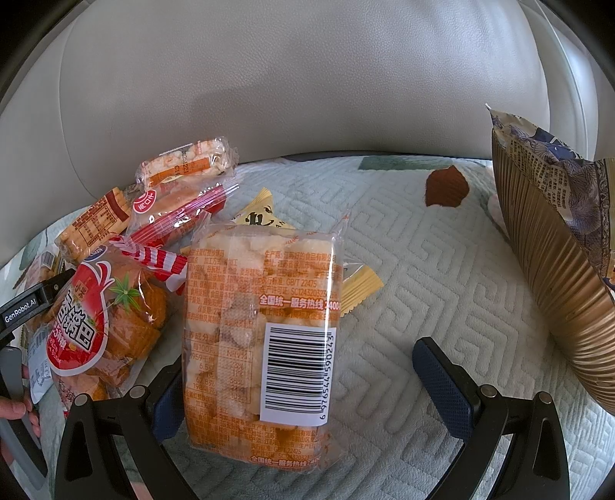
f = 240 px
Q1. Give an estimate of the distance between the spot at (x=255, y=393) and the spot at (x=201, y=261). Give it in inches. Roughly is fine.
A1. 2 in

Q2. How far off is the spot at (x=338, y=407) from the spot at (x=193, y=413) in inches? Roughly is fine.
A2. 2 in

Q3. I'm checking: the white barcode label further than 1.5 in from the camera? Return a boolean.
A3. True

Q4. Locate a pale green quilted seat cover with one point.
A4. (x=404, y=269)

